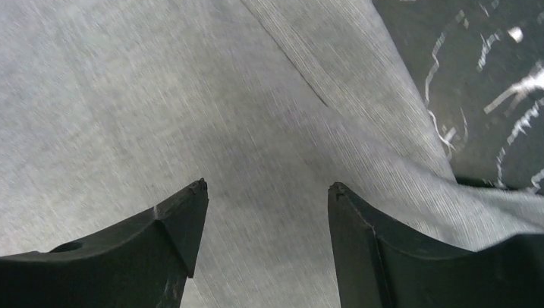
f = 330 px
What's the 3D distance pixel column 519, row 149 to pixel column 117, row 165? No need to be exact. Tell me briefly.

Approximately 221 millimetres.

please estimate depth for pixel column 227, row 307
No need to be exact. Tell me briefly.

Pixel column 227, row 307 sits about 203 millimetres away.

Does pixel column 351, row 7 appear closer to the camera than pixel column 444, row 250 in this picture?

no

what depth is pixel column 0, row 253 at
No need to be exact. Tell me briefly.

220 millimetres or so.

From pixel column 444, row 250, how far is pixel column 351, row 7? No need to be exact. Tell me briefly.

Around 134 millimetres, point to point.

What is the distance between the camera and pixel column 519, row 149? No need to be exact. Tell me briefly.

Its depth is about 164 millimetres.

Tell me how far into the scene pixel column 117, row 165 sits, measured from the camera. No need to be exact. Tell me briefly.

I'd estimate 196 millimetres.

